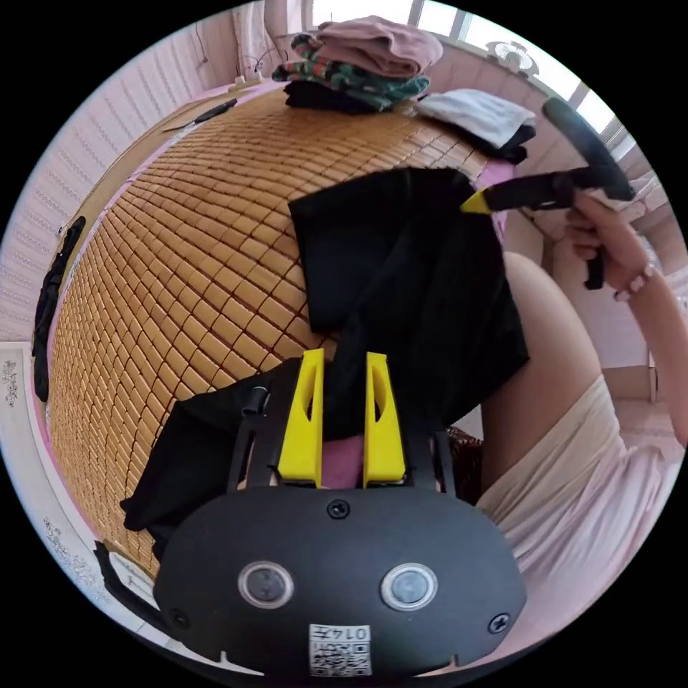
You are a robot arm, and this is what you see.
<question>distance camera the spot at x=322, y=317
Measure in inches.</question>
<answer>8.3 inches</answer>
<question>distance camera the spot at x=322, y=207
Measure in inches.</question>
<answer>8.8 inches</answer>
<question>distance camera the spot at x=311, y=209
Measure in inches.</question>
<answer>8.8 inches</answer>
<question>distance camera the spot at x=334, y=212
Measure in inches.</question>
<answer>8.8 inches</answer>
<question>distance camera the spot at x=318, y=261
Measure in inches.</question>
<answer>8.7 inches</answer>
<question>distance camera the spot at x=299, y=349
Measure in inches.</question>
<answer>8.6 inches</answer>
<question>Checking: how far is the spot at x=338, y=322 from my camera right now? Measure in inches.</question>
<answer>8.2 inches</answer>
